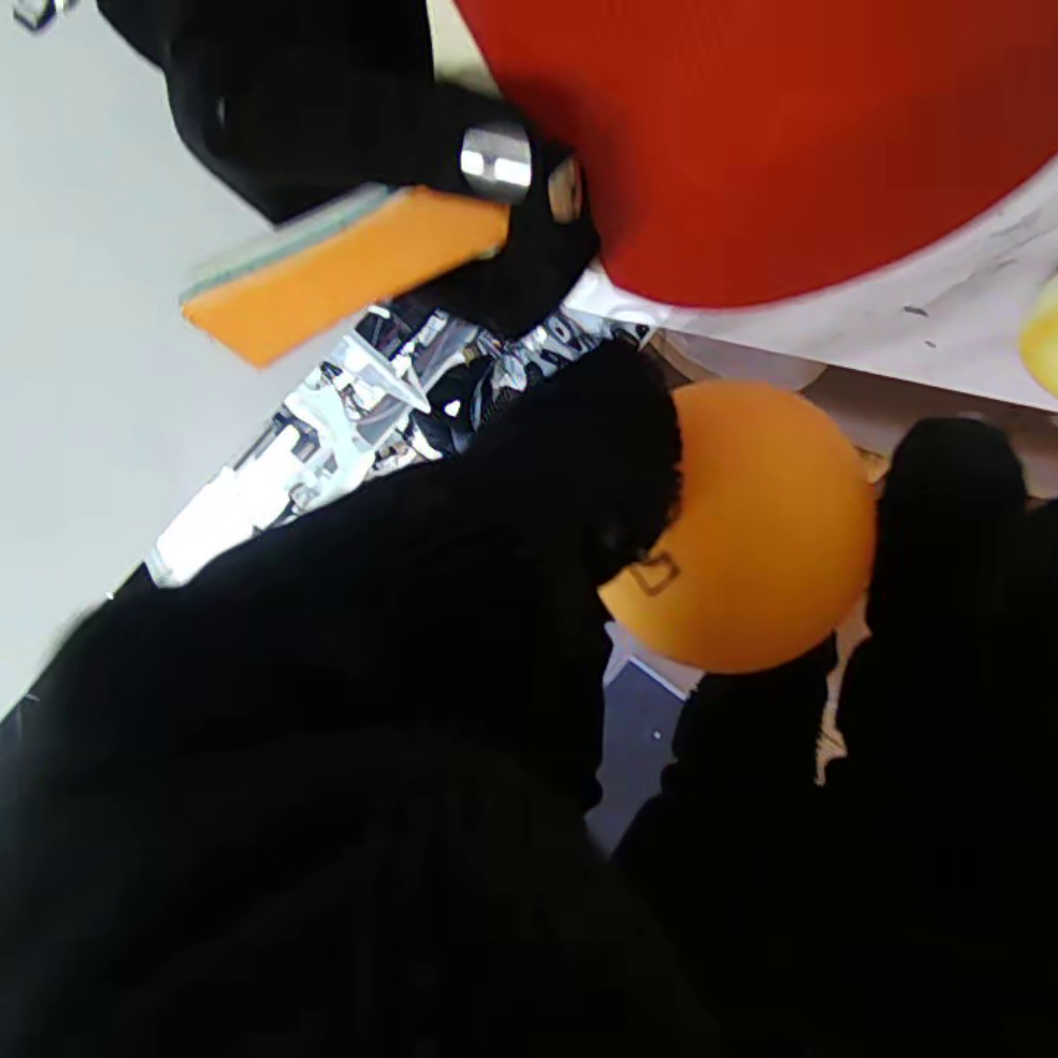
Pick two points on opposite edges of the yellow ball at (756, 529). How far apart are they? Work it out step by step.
True size ≈ 4.1 cm
Edge pixels: (704, 669), (804, 400)
Apparent size = √((804 − 704)² + (669 − 400)²) = 287 px
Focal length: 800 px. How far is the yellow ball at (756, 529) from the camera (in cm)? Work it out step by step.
Distance = focal length × true size ÷ apparent size = 800 × 4.1 ÷ 287 = 11.4 cm
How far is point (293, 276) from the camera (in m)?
0.20
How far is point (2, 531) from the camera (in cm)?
87.9
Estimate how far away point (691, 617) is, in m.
0.11
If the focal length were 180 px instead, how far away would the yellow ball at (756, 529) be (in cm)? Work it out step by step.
Distance = focal length × true size ÷ apparent size = 180 × 4.1 ÷ 287 = 2.6 cm
